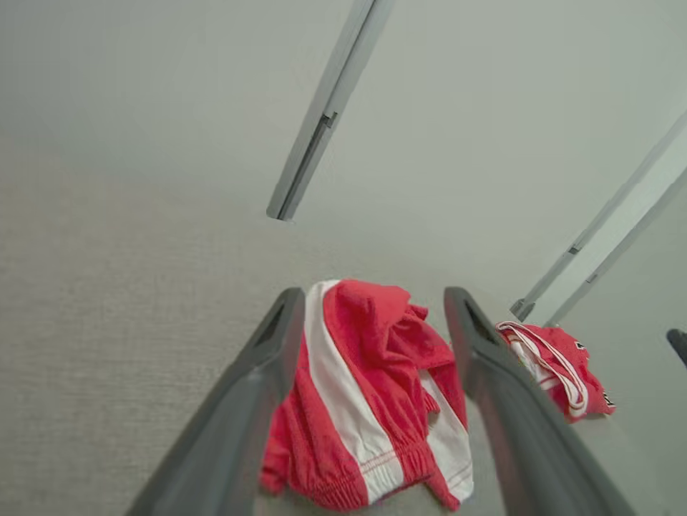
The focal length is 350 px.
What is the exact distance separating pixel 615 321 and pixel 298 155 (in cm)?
105.4

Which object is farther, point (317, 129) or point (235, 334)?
point (317, 129)

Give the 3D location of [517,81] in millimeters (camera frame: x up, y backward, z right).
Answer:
(404, -766, 395)

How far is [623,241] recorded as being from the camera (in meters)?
1.040

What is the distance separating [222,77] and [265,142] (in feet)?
0.430

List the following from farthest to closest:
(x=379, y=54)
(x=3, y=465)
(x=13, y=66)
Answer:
(x=379, y=54)
(x=13, y=66)
(x=3, y=465)

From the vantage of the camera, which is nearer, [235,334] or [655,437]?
[235,334]

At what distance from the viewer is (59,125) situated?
58.9cm

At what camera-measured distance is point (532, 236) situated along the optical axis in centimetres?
107.1

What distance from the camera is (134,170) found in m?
0.654

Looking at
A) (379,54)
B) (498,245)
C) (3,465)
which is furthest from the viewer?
(498,245)

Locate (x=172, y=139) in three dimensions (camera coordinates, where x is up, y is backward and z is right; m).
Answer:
(0.209, -0.649, -0.301)

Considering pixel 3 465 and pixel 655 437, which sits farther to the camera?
pixel 655 437

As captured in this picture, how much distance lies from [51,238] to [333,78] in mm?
545

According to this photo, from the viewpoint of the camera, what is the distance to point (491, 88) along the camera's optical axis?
0.760 metres

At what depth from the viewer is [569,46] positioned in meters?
0.748

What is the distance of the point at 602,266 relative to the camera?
1081mm

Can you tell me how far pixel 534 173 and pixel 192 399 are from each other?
0.990m

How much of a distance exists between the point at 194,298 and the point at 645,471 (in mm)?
580

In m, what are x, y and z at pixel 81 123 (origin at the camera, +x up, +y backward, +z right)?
(0.217, -0.597, -0.423)

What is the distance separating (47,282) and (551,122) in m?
1.007

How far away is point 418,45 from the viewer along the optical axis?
0.674m

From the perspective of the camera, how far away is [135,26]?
21.51 inches
